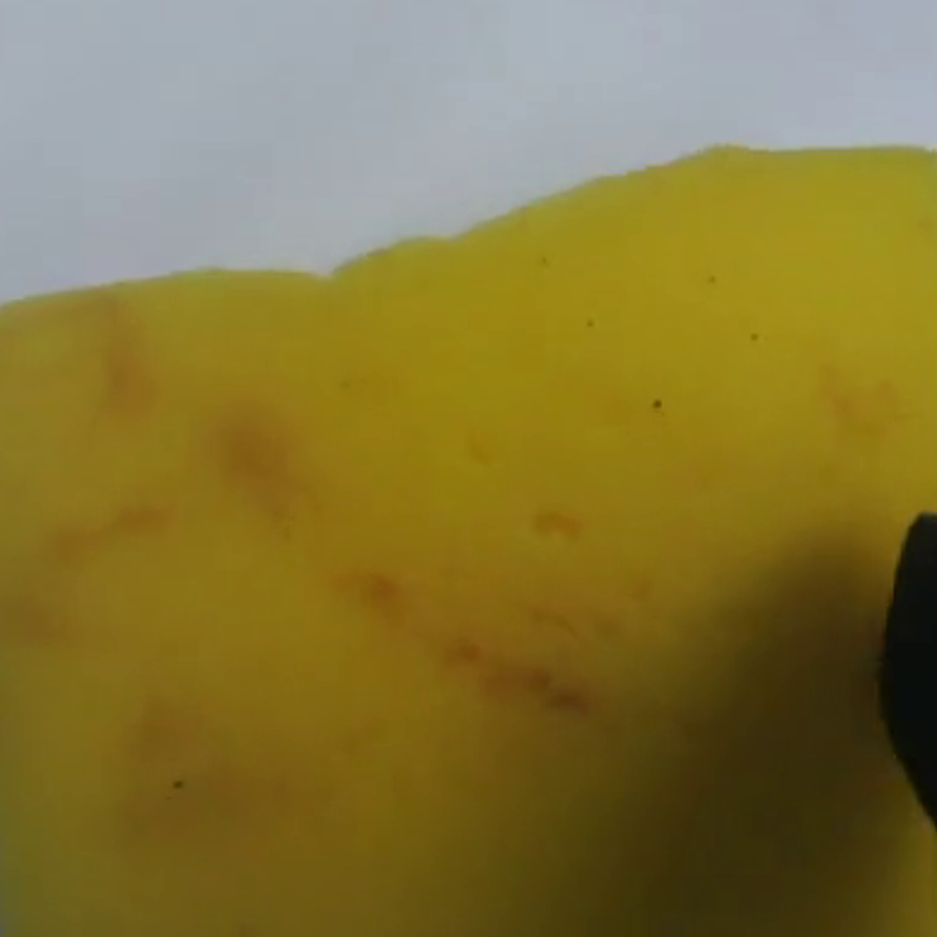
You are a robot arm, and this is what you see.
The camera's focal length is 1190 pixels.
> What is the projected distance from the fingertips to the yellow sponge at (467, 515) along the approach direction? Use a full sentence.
The yellow sponge at (467, 515) lies ahead of the gripper tips, along the gripper axis, by 1.2 cm.
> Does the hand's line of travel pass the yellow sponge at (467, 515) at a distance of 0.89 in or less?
yes
